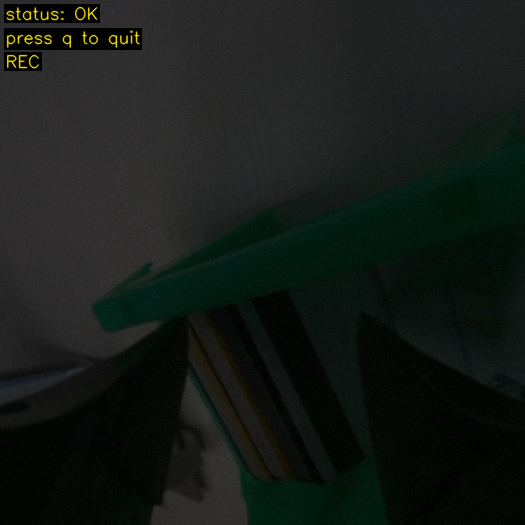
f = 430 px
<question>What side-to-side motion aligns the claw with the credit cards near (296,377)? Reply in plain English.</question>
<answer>The lateral move that lines the hand up with the credit cards near (296,377) is 0.8 cm to the right.</answer>
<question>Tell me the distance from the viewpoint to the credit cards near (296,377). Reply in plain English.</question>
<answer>In this image, the depth of the credit cards near (296,377) is roughly 15.2 cm.</answer>
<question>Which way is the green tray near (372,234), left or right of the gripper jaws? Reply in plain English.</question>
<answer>Relative to my fingers, the green tray near (372,234) is on my right.</answer>
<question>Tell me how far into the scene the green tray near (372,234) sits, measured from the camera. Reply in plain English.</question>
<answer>From the viewpoint of this photo, the green tray near (372,234) is 7.6 cm away.</answer>
